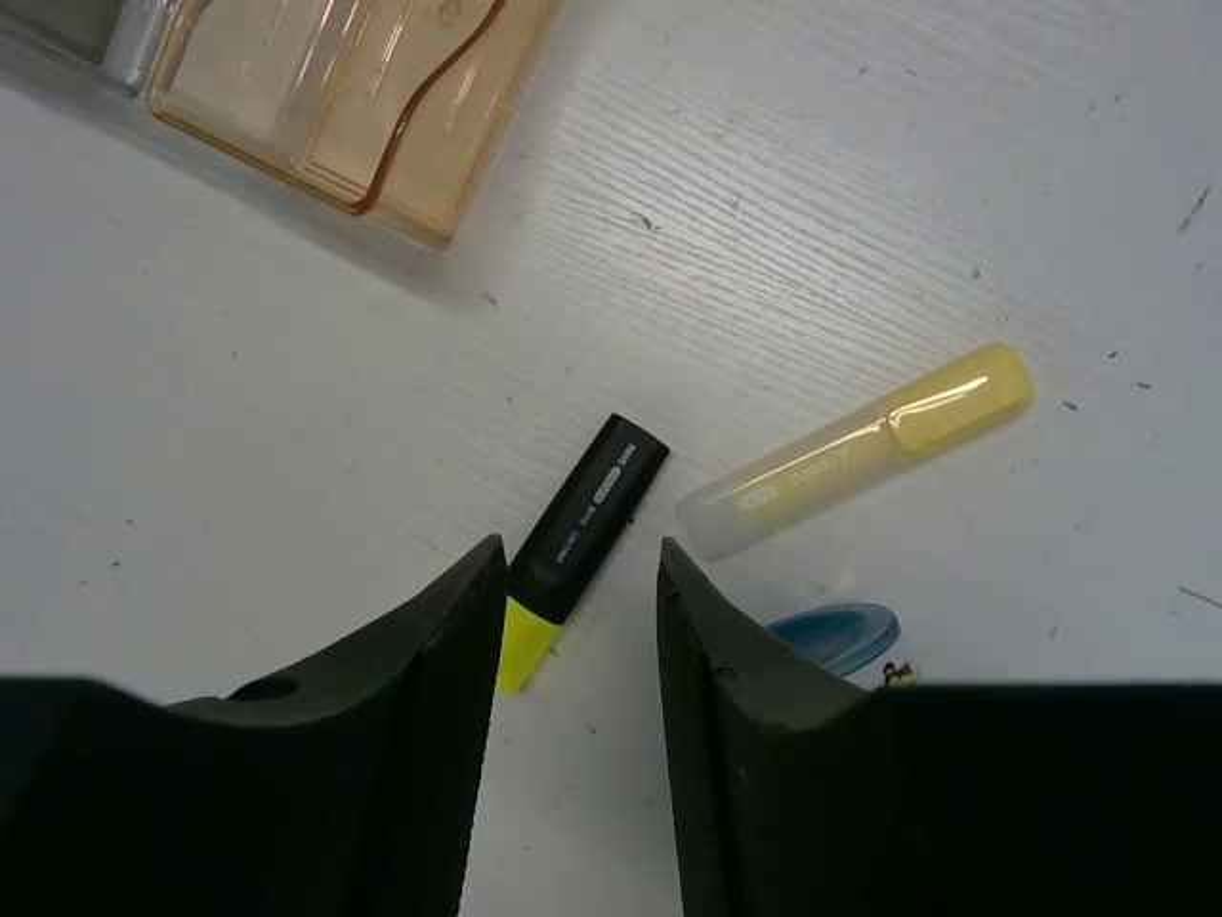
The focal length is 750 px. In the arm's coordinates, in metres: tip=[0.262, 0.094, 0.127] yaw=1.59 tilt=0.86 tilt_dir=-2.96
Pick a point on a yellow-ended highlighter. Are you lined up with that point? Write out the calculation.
Yellow-ended highlighter: pixel (982, 390)
Going straight down, the gripper lands at: (654, 505)
Offset right in the picture ≈ 0.105 m
Offset up in the picture ≈ 0.039 m
Picture right, in the arm's axes = (cos(yaw), sin(yaw)) = (cos(1.59), sin(1.59)) = (-0.019, 1.000)
Picture up, in the arm's axes = (-sin(yaw), cos(yaw)) = (-1.000, -0.019)
Move = offset right * picture right + offset up * picture up = 0.105 * (-0.019, 1.000) + 0.039 * (-1.000, -0.019) = (-0.041, 0.104) m
Goal = tip + move = (0.262, 0.094) + (-0.041, 0.104) = (0.221, 0.198) m
Distance to move = sqrt((-0.041)^2 + 0.104^2) = 0.112 m
Lined up (within 0.02 m)? 0.112 >= 0.02, so no
